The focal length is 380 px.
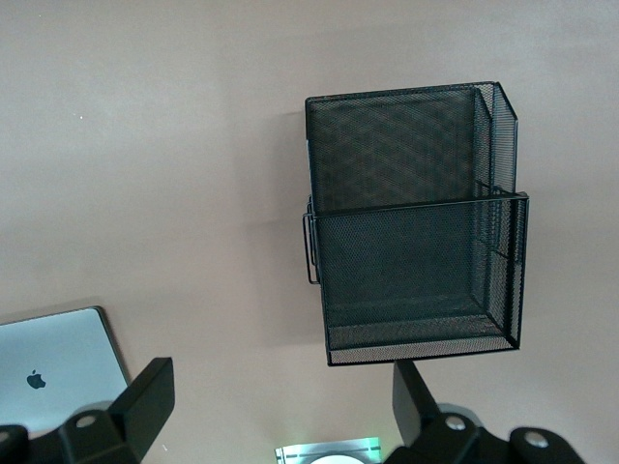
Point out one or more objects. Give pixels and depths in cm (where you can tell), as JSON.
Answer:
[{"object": "shut grey laptop", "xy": [58, 372], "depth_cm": 64.4}, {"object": "mesh basket", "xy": [416, 280]}]

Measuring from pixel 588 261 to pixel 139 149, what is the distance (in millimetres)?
727

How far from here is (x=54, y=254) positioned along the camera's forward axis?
0.60 meters

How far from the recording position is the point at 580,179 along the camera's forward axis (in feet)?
1.86

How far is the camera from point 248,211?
22.84 inches

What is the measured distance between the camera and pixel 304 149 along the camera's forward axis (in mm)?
555

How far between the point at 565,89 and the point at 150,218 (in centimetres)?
64.6

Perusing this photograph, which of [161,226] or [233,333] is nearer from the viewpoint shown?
[161,226]

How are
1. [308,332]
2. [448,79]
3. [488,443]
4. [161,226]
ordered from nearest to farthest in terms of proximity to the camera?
[488,443]
[448,79]
[161,226]
[308,332]

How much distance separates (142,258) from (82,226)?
103mm

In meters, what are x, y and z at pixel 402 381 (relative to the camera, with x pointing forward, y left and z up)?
(0.131, -0.032, -0.052)

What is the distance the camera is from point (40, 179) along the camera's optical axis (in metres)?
0.56

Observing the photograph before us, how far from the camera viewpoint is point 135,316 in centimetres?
62.6

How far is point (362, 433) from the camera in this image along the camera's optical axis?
0.69m

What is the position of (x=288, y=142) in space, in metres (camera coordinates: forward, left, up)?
(0.553, 0.034, 0.134)

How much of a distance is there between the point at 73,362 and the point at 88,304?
113mm

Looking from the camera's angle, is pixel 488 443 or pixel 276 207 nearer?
pixel 488 443

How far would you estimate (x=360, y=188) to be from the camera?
1.865 feet
